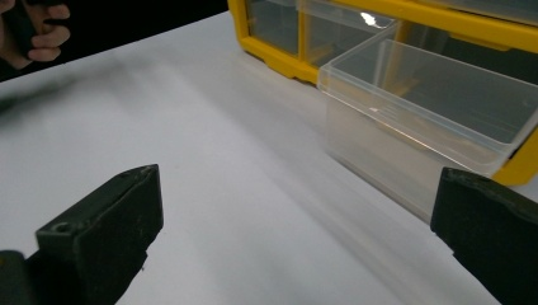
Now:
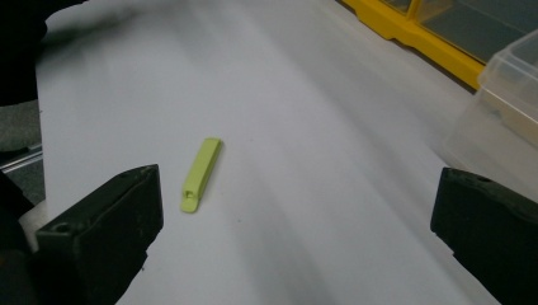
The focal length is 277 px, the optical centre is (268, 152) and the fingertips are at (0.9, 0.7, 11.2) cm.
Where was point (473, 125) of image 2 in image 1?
[336, 123]
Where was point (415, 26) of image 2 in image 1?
[307, 65]
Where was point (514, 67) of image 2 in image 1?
[338, 76]
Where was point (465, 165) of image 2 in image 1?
[348, 160]
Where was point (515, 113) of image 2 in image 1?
[349, 107]
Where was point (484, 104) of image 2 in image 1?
[332, 105]
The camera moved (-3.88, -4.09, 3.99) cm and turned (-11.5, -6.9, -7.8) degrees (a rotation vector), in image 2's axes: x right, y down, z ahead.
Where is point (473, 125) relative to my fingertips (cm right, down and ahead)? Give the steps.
Same point in image 1: (336, 123)
Lens distortion: small
Corrected for the turn = (336, 123) rotated by (11.5, 6.9, 7.8) degrees = (384, 75)
Shift in x = 384 - 473 = -89 px
Pixels from centre = 384 - 268 = 116 px
Depth = (focal length × move right - pixels from centre × move ahead) / shift = (277 × (-3.88) - 116 × 3.99) / (-89) = (-1074.76 - 462.84) / (-89) = -1537.6 / (-89) = 17.3 cm
Right of the camera ≈ 13.0 cm
Down from the camera ≈ -1.7 cm
From the fingertips = (right, down, depth) - fingertips = (13.0, -1.7, 17.3) - (0.9, 0.7, 11.2) = (12.1, -2.4, 6.1) cm
Would the fingertips close on that exact spot? no
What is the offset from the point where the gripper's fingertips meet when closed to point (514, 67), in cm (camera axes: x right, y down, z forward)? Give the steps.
Same point in image 1: (338, 76)
Lens distortion: small
Corrected for the turn = (338, 76) rotated by (11.5, 6.9, 7.8) degrees = (397, 21)
Shift in x = 397 - 514 = -117 px
Pixels from centre = 397 - 268 = 129 px
Depth = (focal length × move right - pixels from centre × move ahead) / shift = (277 × (-3.88) - 129 × 3.99) / (-117) = (-1074.76 - 514.71) / (-117) = -1589.47 / (-117) = 13.6 cm
Right of the camera = (x - centre x) × depth / focal length = (514 - 268) × 13.6 / 277 = 12.1 cm
Down from the camera = (y - centre y) × depth / focal length = (67 - 152) × 13.6 / 277 = -4.2 cm
From the fingertips = (right, down, depth) - fingertips = (12.1, -4.2, 13.6) - (0.9, 0.7, 11.2) = (11.2, -4.9, 2.4) cm
Would the fingertips close on that exact spot? no
